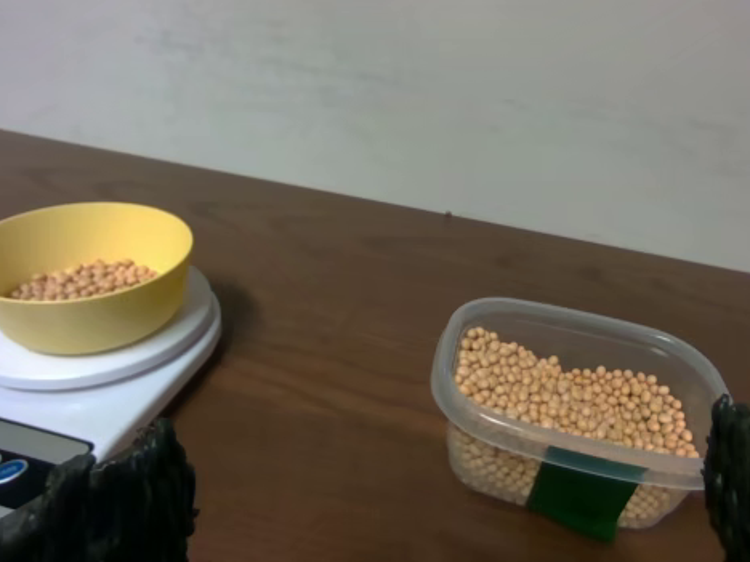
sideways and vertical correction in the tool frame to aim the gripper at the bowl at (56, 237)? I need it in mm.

left 247 mm; down 42 mm

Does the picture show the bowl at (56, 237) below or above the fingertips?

above

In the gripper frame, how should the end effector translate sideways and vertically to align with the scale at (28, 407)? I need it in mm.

left 216 mm; down 103 mm

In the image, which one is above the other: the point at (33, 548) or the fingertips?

the fingertips

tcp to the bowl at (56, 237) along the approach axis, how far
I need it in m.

0.244 m

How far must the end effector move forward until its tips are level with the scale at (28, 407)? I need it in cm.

14.8 cm

